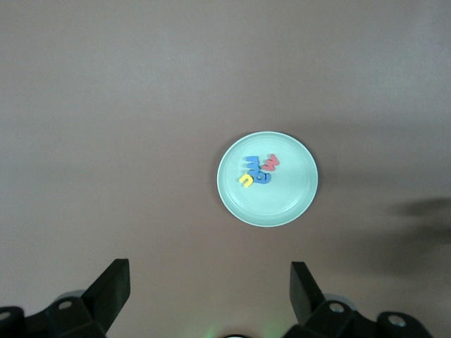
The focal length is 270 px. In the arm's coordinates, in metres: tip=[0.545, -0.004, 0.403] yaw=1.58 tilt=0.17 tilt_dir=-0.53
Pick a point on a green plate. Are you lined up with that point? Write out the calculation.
Green plate: at (275, 203)
Going straight down, the gripper lands at: (240, 156)
Error right in the image ~ 0.072 m
Error up in the image ~ -0.103 m
Image right, in the arm's axes = (cos(yaw), sin(yaw)) = (cos(1.58), sin(1.58)) = (-0.009, 1.000)
Image up, in the arm's axes = (-sin(yaw), cos(yaw)) = (-1.000, -0.009)
Move = error right * image right + error up * image up = 0.072 * (-0.009, 1.000) + (-0.103) * (-1.000, -0.009) = (0.102, 0.073) m
Goal = tip + move = (0.545, -0.004) + (0.102, 0.073) = (0.647, 0.069) m
Distance to move = sqrt(0.102**2 + 0.073**2) = 0.125 m
Lined up (within 0.02 m)? 0.125 >= 0.02, so no
